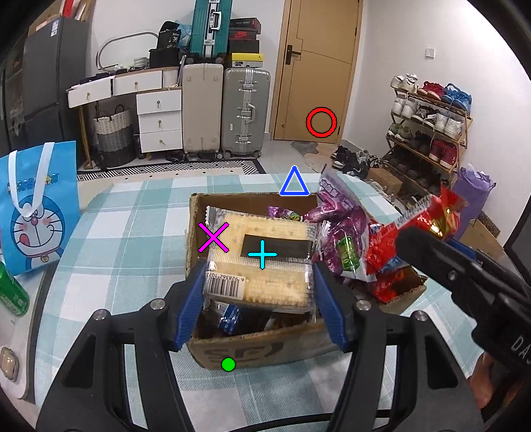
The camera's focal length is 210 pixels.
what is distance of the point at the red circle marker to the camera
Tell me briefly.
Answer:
Estimated at 230.7 cm.
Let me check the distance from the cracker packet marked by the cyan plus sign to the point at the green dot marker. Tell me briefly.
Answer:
Looks like 11.9 cm.
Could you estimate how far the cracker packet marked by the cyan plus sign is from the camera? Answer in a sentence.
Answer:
Its depth is about 12.9 cm.
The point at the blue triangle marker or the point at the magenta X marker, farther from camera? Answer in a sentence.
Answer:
The point at the blue triangle marker is the more distant one.
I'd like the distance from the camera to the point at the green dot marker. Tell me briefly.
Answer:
Somewhere near 15.4 cm.
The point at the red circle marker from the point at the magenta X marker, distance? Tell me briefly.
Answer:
Best guess: 255.9 cm.
